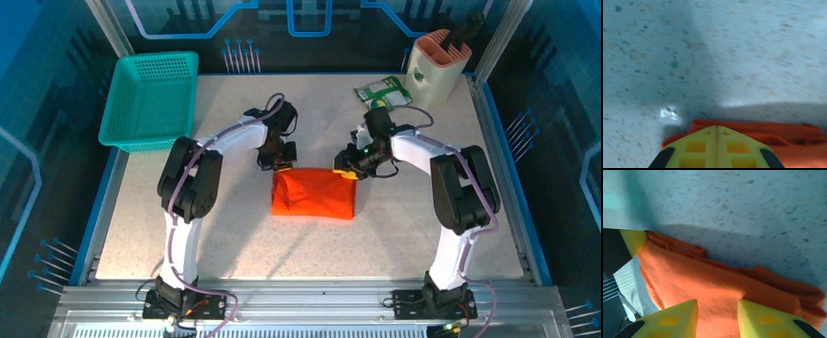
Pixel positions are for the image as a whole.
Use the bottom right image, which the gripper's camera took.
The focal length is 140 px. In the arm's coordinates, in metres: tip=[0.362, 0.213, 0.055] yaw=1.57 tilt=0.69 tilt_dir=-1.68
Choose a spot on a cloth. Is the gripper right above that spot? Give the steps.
Cloth: at (708, 282)
Spot straight below the gripper: (731, 293)
Gap right in the image ≈ -0.023 m
Gap up in the image ≈ 0.002 m
Image right, in the arm's axes = (cos(yaw), sin(yaw)) = (cos(1.57), sin(1.57)) = (0.001, 1.000)
Image up, in the arm's axes = (-sin(yaw), cos(yaw)) = (-1.000, 0.001)
Move = gap right × image right + gap up × image up = -0.023 × (0.001, 1.000) + 0.002 × (-1.000, 0.001) = (-0.002, -0.023) m
Target = tip + move = (0.362, 0.213) + (-0.002, -0.023) = (0.360, 0.190) m
Length of the move = √((-0.002)² + (-0.023)²) = 0.023 m
Lined up (within 0.02 m)? 0.023 ≥ 0.02, so no
